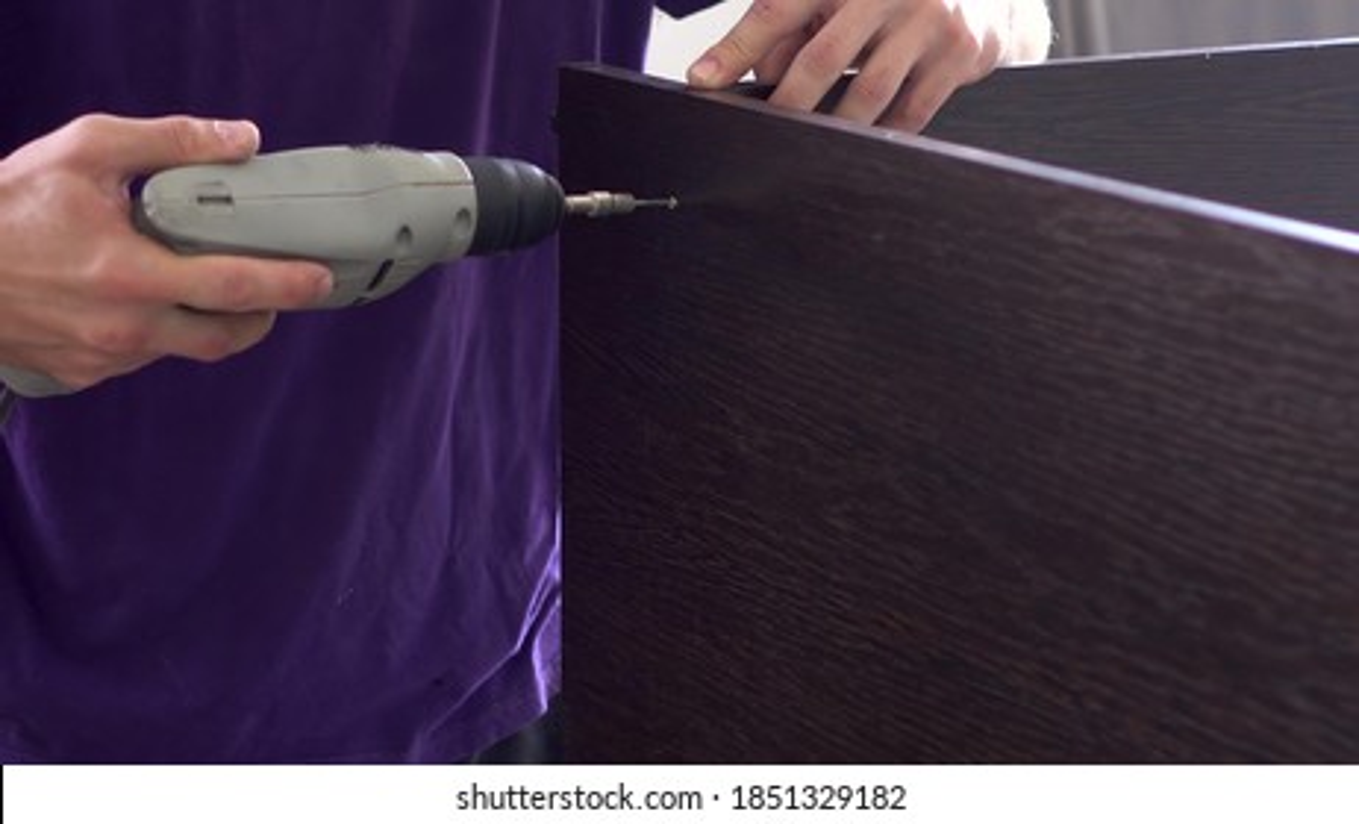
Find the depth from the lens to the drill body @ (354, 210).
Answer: 106.8 cm
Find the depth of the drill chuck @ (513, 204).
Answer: 113.2 cm
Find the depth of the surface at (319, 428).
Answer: 133.7 cm
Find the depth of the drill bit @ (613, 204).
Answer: 116.2 cm
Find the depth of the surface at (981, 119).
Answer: 149.3 cm
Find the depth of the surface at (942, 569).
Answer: 102.3 cm
